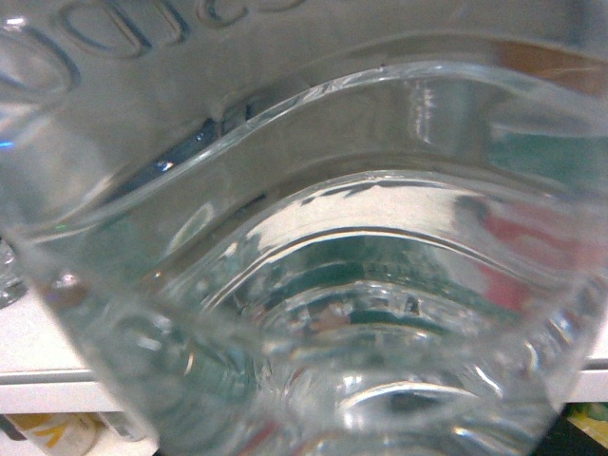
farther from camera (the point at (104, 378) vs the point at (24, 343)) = point at (24, 343)
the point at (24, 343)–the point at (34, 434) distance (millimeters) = 229
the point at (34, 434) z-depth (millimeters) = 495
